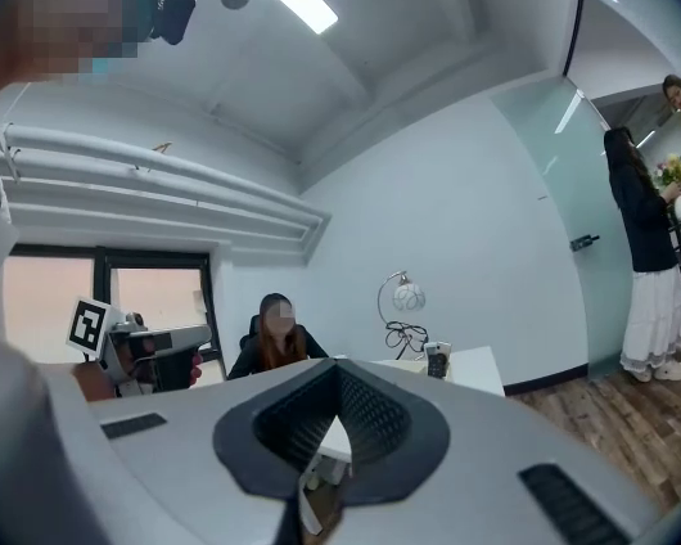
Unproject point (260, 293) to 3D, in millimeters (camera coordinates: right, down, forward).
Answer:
(-724, 195, 1673)

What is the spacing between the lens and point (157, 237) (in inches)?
41.42

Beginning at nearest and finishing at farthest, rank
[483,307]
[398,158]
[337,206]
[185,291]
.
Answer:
1. [483,307]
2. [185,291]
3. [398,158]
4. [337,206]

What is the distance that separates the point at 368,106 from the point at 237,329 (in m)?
2.73

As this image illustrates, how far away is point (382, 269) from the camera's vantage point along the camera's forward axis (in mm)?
1711

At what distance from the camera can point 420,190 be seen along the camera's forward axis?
1494mm

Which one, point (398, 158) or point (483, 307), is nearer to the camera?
point (483, 307)

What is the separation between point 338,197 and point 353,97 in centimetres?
124.2

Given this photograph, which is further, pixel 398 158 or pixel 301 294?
pixel 301 294

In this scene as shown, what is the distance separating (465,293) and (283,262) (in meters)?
1.71

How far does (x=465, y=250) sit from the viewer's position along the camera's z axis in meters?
1.31

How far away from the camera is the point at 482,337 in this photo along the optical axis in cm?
123.7

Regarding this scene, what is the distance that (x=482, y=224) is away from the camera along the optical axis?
1.24m

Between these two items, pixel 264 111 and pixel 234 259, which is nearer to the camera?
pixel 234 259

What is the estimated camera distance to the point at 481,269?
1.25 metres

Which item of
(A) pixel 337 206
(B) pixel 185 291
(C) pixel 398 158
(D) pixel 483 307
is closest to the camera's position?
(D) pixel 483 307

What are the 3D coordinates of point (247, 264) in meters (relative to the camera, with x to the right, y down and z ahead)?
(-0.834, -0.071, 1.636)

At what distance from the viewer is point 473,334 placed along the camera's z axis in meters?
1.28

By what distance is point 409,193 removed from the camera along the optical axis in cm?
155.3

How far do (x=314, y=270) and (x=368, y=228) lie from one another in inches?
30.83

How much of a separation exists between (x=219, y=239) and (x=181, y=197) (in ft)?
1.53

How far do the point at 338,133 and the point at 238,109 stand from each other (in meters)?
1.22

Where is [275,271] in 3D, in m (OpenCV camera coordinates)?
(-0.650, -0.004, 1.888)
